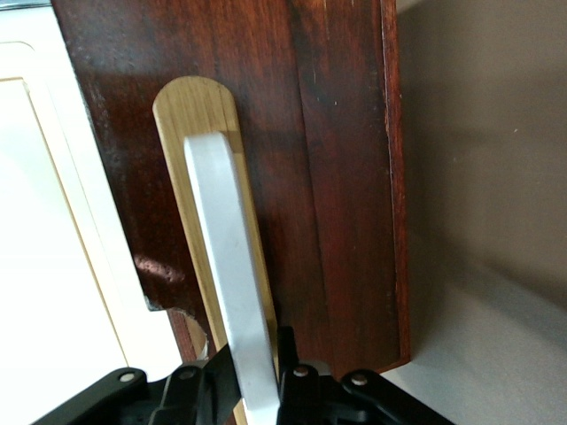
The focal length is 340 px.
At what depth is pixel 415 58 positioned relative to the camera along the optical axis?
0.232m

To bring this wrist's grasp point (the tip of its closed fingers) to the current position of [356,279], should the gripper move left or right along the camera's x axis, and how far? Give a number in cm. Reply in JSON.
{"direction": "right", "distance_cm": 6.0}

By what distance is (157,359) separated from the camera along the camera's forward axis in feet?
0.923

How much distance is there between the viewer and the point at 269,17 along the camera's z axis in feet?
0.412

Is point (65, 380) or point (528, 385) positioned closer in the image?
point (528, 385)

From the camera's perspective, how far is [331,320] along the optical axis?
215 mm

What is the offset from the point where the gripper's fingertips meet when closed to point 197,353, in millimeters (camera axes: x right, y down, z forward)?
(-31, 14, 4)

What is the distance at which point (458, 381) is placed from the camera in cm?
26.8

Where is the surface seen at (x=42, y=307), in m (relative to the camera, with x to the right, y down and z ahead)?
(-0.178, 0.066, 0.250)

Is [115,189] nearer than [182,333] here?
Yes

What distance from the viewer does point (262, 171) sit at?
5.62 inches

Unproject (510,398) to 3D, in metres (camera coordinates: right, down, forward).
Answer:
(0.141, 0.114, 0.215)

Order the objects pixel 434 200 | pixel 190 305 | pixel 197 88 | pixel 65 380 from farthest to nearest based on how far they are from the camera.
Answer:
pixel 65 380 → pixel 434 200 → pixel 190 305 → pixel 197 88

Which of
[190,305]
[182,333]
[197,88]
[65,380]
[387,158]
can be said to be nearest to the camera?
[197,88]

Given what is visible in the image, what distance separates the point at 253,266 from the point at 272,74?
0.074m

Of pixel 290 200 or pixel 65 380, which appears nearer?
pixel 290 200

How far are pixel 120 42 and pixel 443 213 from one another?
21.6 centimetres

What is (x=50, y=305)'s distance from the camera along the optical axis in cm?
25.0

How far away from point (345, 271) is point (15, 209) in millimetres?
221

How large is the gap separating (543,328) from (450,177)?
100 millimetres

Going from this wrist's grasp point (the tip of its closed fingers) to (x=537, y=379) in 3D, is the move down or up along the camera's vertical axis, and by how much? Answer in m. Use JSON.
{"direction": "down", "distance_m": 0.038}

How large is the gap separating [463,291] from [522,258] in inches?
2.43

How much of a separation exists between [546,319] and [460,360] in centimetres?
10.1

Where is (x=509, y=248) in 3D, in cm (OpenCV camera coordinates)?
(12.4, 1.7, 19.0)

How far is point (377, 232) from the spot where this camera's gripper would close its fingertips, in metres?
0.109

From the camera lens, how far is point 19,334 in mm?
252

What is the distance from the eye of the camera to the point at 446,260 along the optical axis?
250 millimetres
